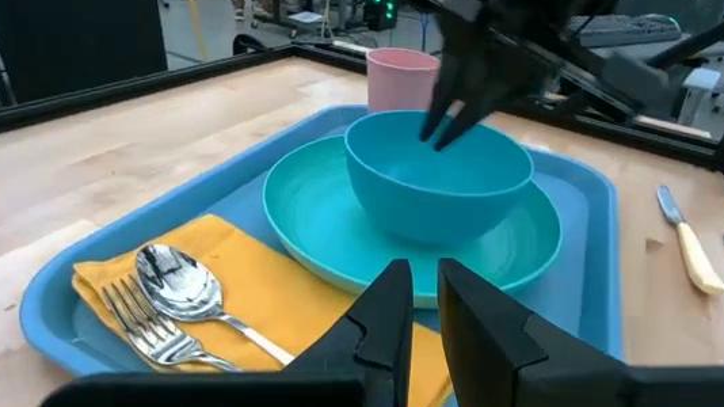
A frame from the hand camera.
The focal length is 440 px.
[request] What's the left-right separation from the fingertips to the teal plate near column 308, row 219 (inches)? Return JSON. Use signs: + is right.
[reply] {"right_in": -2.9}
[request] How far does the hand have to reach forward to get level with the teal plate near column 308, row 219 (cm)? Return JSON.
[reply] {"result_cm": 25.8}
